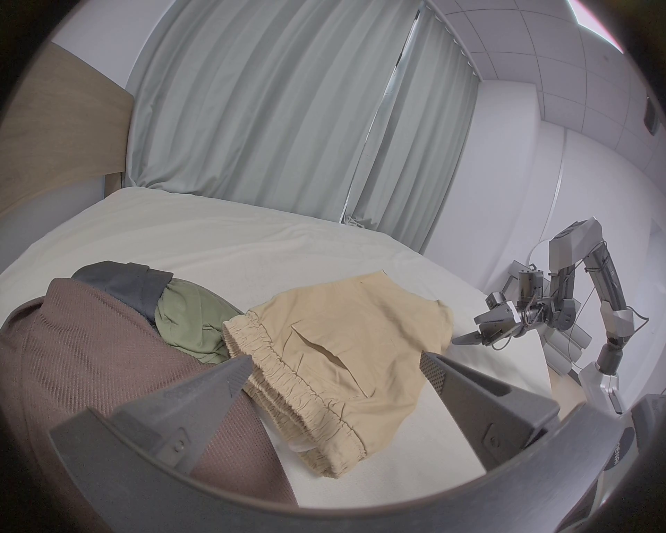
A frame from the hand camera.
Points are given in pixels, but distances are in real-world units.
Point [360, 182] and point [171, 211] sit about 48.1 in from each other.
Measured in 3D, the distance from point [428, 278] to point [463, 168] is 76.3 in.
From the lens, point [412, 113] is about 44.6 in away.
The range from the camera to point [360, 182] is 51.4 in.
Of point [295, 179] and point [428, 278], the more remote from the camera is point [295, 179].
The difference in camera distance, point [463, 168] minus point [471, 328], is 50.6 in.
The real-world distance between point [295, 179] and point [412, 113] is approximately 45.6 in.
